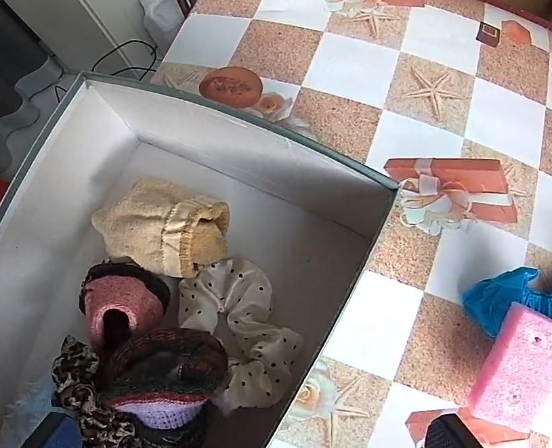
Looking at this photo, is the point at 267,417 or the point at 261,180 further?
the point at 261,180

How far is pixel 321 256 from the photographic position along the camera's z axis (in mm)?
276

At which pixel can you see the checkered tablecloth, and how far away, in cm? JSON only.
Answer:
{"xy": [450, 104], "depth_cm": 30.3}

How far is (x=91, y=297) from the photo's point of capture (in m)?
0.236

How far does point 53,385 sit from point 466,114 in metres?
0.354

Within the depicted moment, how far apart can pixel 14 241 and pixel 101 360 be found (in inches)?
3.85

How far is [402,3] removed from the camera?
12.99 inches

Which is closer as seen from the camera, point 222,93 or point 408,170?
point 408,170

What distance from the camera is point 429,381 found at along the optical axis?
24.6 centimetres

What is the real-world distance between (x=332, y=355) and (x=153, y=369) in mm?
117

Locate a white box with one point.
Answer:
(355, 266)

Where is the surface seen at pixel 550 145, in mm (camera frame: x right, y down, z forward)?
(221, -73, 283)

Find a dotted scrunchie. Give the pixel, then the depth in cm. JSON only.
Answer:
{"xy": [247, 314], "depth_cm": 24.9}

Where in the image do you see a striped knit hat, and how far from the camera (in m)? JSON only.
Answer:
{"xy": [166, 375], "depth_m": 0.201}

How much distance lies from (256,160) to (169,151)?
3.82 inches

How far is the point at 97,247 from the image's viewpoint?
30.0 centimetres

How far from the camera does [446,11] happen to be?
0.322 meters

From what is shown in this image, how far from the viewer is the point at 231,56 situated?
0.340 meters

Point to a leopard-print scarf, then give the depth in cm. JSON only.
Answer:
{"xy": [91, 409], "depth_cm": 18.9}

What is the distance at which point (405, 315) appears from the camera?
0.262 metres

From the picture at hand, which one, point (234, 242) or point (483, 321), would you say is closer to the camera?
point (483, 321)

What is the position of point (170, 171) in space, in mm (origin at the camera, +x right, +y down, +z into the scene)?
(-79, -41, 310)
